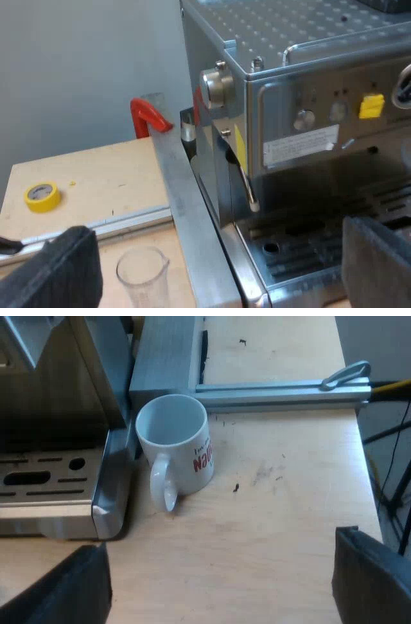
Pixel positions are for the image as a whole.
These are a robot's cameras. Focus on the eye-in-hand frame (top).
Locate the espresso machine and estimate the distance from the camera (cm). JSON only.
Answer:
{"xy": [302, 129], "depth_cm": 32.3}

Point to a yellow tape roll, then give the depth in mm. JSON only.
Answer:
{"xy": [42, 196], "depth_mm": 666}

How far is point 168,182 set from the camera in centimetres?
62.4

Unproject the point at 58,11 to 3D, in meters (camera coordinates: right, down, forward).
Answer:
(-0.296, -0.298, 0.765)

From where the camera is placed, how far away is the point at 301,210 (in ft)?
1.785

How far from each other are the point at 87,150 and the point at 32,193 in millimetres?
163

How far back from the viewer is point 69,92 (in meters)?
0.848

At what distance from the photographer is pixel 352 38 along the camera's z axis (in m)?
0.302

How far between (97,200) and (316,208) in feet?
1.207

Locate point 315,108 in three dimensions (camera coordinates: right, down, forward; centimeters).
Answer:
(8.4, -4.4, 31.4)

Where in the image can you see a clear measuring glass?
[142, 274]

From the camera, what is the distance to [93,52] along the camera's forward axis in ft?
2.702

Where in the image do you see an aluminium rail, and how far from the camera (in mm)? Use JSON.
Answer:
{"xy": [186, 212], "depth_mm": 565}

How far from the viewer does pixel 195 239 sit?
20.56 inches

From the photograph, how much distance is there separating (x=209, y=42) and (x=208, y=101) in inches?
2.12

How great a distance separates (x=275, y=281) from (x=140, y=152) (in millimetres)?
424

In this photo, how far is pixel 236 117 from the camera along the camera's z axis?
0.333m

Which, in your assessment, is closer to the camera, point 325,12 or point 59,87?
point 325,12

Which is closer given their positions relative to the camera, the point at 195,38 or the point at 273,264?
the point at 195,38

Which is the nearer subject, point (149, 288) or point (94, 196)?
point (149, 288)

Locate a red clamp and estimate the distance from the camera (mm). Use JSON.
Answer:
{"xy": [149, 115], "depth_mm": 755}

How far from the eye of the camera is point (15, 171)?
0.767 m
